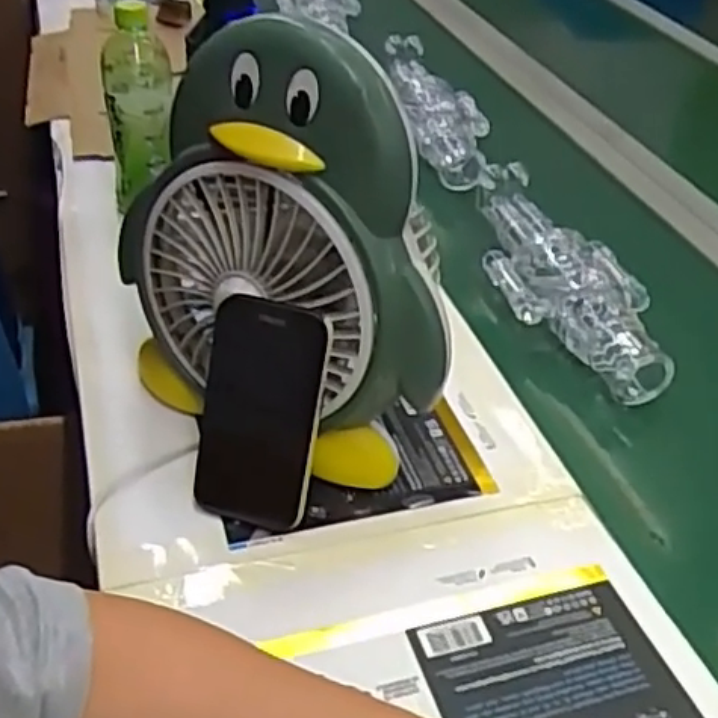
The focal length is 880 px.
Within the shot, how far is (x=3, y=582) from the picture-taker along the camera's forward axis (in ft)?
1.409

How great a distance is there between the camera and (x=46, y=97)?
1.109 metres

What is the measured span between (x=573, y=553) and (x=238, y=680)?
0.258 metres

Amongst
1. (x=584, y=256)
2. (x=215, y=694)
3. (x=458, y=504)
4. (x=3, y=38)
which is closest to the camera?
(x=215, y=694)

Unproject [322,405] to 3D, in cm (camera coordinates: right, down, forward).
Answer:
(-2.4, 3.1, 58.6)

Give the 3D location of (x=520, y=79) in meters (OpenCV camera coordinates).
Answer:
(0.241, -0.416, 1.312)

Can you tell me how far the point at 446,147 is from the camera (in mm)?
1005

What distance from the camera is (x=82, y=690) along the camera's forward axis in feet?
1.375

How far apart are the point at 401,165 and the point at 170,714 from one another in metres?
0.321

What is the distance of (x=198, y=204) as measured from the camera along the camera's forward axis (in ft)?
1.879

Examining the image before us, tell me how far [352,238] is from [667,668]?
318 millimetres

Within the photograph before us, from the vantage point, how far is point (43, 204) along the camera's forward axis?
1579 mm

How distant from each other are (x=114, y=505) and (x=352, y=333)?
0.199 m

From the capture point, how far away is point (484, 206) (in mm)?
914

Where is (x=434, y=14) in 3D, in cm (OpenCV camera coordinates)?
(13.8, -62.8, 160.4)

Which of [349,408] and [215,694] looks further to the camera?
[349,408]

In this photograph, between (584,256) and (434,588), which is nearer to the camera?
(434,588)

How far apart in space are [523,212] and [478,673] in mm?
515

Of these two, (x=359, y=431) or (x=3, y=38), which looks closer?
(x=359, y=431)

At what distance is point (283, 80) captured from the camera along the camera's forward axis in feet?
1.689

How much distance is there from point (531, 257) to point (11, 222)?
1.124m

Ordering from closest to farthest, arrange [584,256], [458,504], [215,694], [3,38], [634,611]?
[215,694] → [634,611] → [458,504] → [584,256] → [3,38]

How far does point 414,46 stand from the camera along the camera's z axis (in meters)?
1.208
